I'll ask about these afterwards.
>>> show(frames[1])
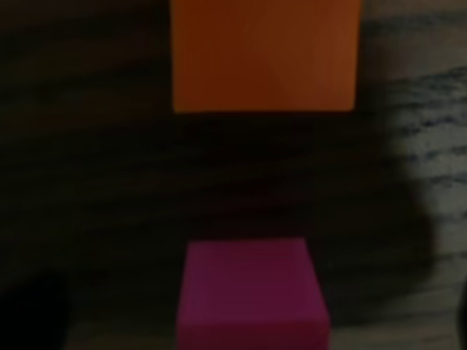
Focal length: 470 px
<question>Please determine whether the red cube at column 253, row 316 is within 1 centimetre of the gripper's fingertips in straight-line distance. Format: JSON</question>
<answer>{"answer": false}</answer>
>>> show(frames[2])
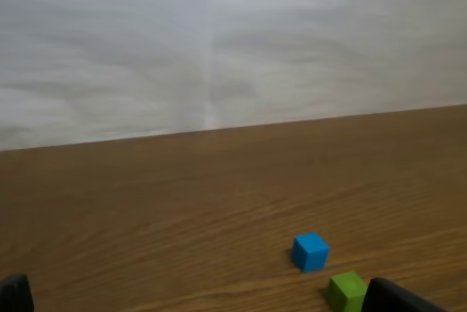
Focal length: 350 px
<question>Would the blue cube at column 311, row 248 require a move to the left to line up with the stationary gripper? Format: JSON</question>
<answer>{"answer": true}</answer>
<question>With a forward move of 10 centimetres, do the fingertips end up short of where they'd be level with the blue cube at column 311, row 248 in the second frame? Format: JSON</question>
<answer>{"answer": true}</answer>
